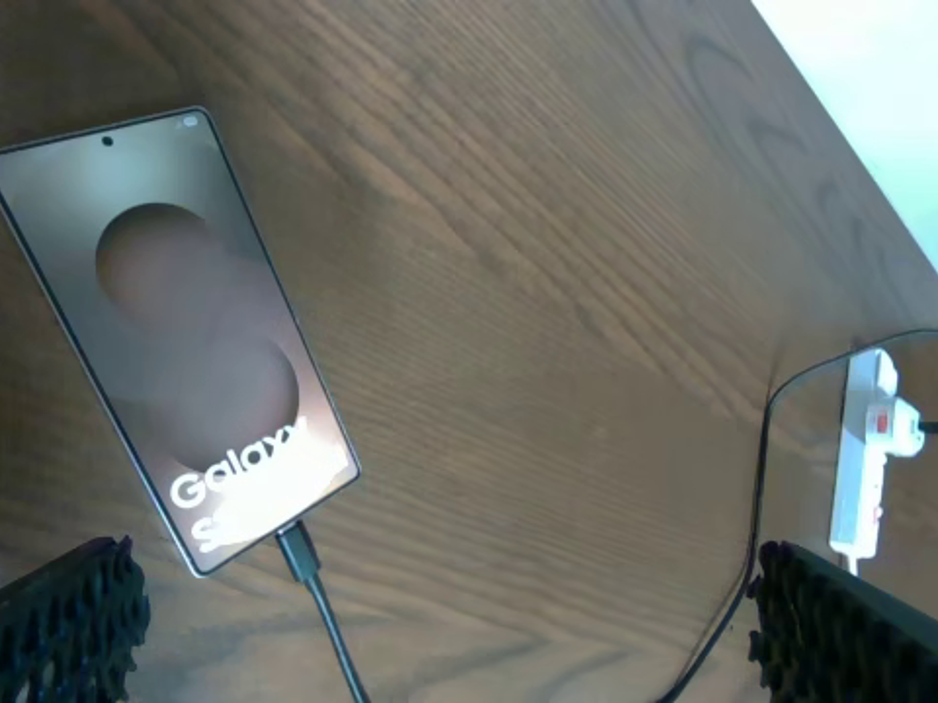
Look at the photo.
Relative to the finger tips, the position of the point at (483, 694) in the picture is lower.
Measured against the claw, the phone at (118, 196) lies left.
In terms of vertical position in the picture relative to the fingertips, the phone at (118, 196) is further up.
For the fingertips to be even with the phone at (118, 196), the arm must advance 0.150 meters.
